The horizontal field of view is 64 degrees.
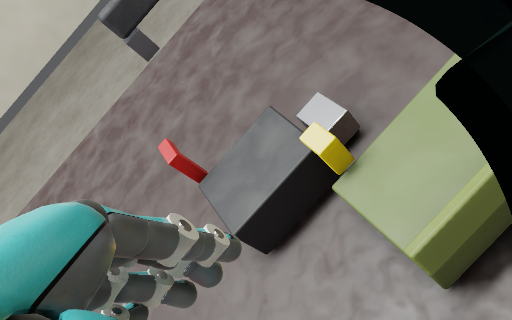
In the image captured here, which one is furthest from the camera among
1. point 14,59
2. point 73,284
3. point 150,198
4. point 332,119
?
point 14,59

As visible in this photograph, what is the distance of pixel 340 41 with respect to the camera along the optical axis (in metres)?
0.565

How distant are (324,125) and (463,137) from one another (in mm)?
149

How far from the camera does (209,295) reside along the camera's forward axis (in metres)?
0.489

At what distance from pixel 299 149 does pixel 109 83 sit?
3177mm

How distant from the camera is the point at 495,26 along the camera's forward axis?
0.018m

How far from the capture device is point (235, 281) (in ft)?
1.564

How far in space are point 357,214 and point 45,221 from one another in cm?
38.4

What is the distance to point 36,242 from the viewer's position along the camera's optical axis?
6.4 cm

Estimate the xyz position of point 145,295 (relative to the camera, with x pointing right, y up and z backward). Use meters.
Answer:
(-0.033, -0.041, -0.125)

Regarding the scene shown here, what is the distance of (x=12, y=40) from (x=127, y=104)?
432.9 cm

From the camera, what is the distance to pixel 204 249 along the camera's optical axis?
0.384 ft

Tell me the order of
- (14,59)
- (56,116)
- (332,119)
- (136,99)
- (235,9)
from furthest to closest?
(14,59), (56,116), (136,99), (235,9), (332,119)

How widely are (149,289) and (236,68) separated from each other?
590 millimetres

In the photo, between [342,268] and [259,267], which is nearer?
[342,268]

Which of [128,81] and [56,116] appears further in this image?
[56,116]

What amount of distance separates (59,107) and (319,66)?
144.31 inches

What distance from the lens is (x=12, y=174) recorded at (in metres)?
3.609

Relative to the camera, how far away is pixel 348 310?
384 millimetres

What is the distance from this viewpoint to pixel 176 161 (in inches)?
18.44

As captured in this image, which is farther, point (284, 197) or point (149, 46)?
point (149, 46)

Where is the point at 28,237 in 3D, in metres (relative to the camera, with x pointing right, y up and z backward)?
(-0.035, -0.012, -0.064)

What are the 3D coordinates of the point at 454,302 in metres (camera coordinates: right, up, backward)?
(0.162, -0.116, -0.336)
